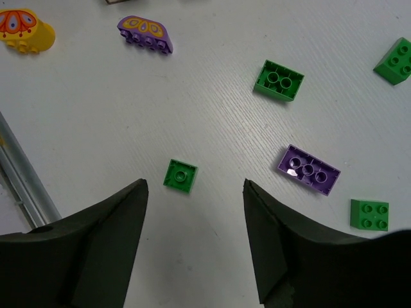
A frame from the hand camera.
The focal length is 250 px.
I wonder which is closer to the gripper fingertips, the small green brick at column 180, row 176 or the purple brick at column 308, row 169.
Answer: small green brick
